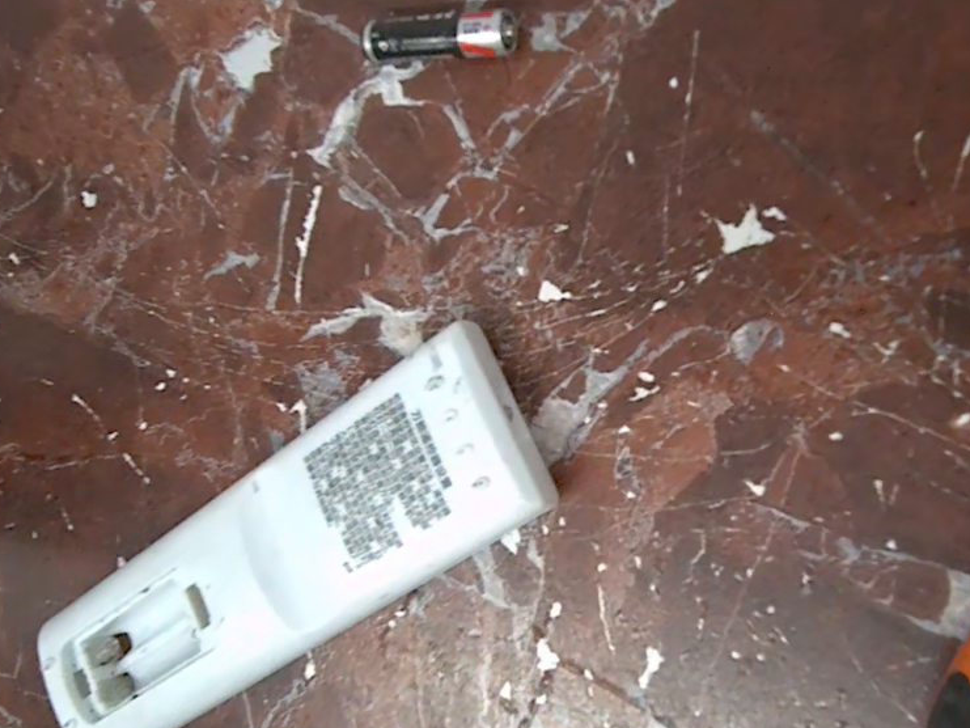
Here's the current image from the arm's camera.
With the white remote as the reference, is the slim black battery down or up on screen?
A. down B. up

B. up

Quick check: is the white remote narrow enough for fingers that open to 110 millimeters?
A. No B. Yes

B. Yes

